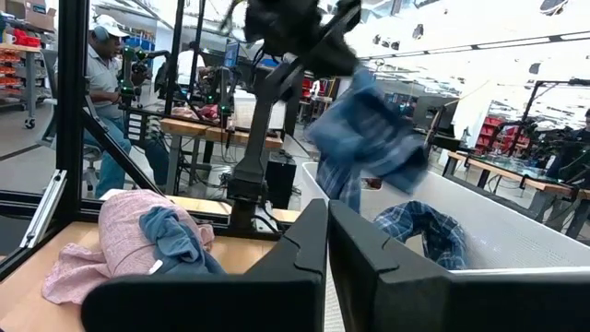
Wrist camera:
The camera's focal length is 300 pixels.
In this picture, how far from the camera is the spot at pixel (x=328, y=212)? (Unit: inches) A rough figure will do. ~4 in
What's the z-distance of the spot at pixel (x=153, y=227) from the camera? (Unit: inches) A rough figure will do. ~19 in
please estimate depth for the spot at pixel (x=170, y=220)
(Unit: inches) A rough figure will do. ~20 in
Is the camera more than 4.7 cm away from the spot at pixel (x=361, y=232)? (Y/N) Y
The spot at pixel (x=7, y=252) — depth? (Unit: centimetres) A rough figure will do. ~51 cm
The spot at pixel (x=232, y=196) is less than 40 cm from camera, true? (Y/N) N
